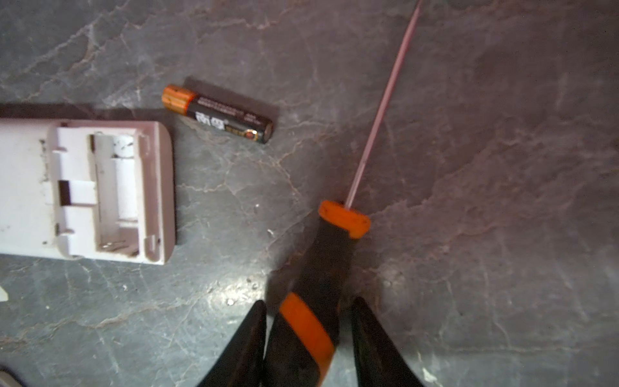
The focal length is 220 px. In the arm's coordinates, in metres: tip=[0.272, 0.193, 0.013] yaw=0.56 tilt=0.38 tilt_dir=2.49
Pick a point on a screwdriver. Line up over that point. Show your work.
Screwdriver: at (304, 337)
Where the gripper would land: (303, 312)
Offset right in the picture ≈ 0.003 m
Offset up in the picture ≈ 0.004 m
Picture right, in the arm's axes = (cos(yaw), sin(yaw)) = (cos(0.56), sin(0.56)) = (0.847, 0.531)
Picture up, in the arm's axes = (-sin(yaw), cos(yaw)) = (-0.531, 0.847)
Move = offset right * picture right + offset up * picture up = 0.003 * (0.847, 0.531) + 0.004 * (-0.531, 0.847) = (0.000, 0.005) m
New position = tip + move = (0.272, 0.193) + (0.000, 0.005) = (0.272, 0.198) m
Length of the move = sqrt(0.000^2 + 0.005^2) = 0.005 m
Already lined up (within 0.02 m)? 0.005 < 0.02, so yes
